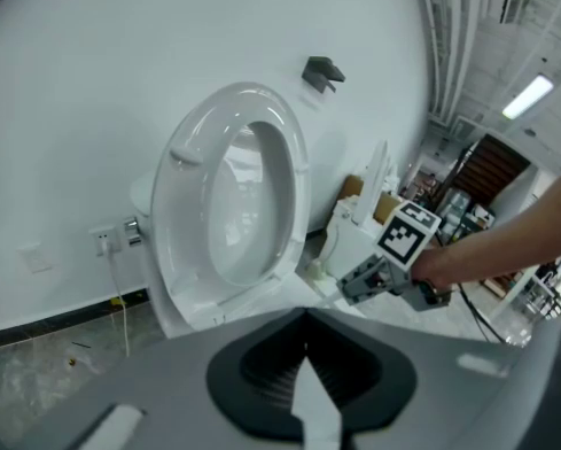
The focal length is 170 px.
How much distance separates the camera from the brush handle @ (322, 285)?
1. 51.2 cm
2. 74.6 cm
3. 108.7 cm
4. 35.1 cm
3.

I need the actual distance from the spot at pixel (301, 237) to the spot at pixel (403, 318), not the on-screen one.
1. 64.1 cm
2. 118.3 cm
2.

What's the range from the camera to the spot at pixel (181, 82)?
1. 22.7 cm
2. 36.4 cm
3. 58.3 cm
2.

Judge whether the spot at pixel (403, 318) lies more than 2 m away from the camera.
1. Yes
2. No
2.

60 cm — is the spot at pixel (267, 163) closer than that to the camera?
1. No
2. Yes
2.

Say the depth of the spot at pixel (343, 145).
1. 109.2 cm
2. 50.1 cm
1.

